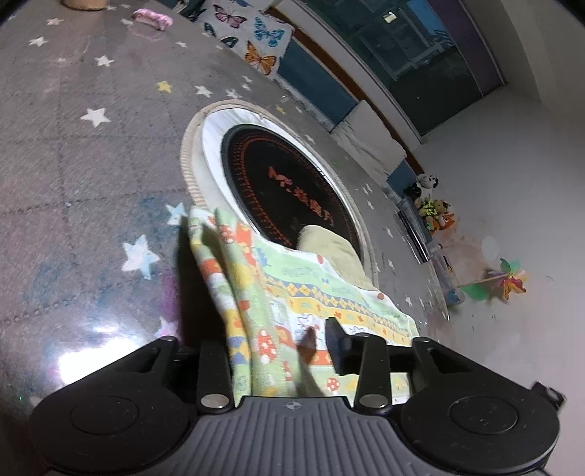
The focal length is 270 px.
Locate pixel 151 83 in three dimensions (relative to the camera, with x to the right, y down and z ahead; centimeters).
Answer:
(-14.5, -17.4, 20.5)

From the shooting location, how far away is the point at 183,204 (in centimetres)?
17.5

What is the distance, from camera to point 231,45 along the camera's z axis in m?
1.109

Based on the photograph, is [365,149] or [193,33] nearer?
[193,33]

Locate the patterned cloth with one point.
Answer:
(321, 292)

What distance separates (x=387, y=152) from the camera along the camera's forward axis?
184.1cm

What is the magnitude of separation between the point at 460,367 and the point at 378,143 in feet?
6.532

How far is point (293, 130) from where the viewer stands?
0.416 meters

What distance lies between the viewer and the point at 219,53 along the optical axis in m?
0.379

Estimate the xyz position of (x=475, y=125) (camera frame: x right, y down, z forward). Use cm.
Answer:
(185.2, -135.3, 211.9)

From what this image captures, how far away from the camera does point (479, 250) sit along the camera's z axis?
1679mm

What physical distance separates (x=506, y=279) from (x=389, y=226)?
53.14 inches

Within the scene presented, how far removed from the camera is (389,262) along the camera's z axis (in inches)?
17.68

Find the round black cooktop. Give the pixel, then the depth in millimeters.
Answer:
(286,191), 305 millimeters

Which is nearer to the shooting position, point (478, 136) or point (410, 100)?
point (478, 136)

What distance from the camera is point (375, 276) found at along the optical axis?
370 mm

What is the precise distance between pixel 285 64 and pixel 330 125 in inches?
21.75

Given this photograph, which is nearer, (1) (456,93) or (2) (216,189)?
(2) (216,189)

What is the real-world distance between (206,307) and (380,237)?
0.390m
